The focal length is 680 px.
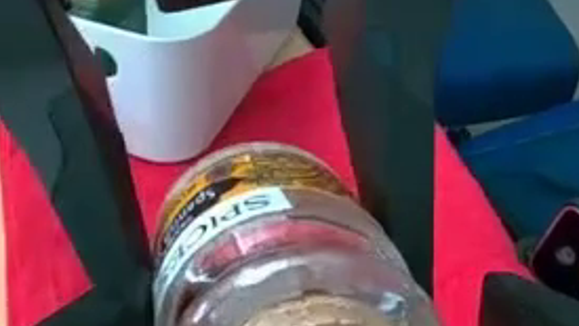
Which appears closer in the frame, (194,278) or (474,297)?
(194,278)

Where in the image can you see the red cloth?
(53, 247)

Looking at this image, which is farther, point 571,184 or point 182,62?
point 571,184

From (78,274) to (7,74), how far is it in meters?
0.190

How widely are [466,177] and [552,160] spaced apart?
0.424 metres

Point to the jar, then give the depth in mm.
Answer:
(285, 324), 84 mm

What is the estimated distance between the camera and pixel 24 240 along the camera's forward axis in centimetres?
30.1

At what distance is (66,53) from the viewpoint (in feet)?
0.373

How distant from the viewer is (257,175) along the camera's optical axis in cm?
11.4

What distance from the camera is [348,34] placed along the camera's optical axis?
5.05 inches

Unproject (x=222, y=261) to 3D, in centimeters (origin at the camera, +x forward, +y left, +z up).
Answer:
(9.6, 1.0, -1.4)

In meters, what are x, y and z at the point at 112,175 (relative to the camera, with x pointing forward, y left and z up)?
(0.118, 0.031, -0.002)

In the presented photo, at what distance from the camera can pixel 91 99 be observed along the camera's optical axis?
0.406ft

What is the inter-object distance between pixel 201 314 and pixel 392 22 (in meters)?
0.059

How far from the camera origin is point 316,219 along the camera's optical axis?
0.331 ft

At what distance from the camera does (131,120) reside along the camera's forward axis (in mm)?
327

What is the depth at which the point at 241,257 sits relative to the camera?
0.312ft

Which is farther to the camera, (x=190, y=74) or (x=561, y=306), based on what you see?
(x=190, y=74)

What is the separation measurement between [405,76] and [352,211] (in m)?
0.026
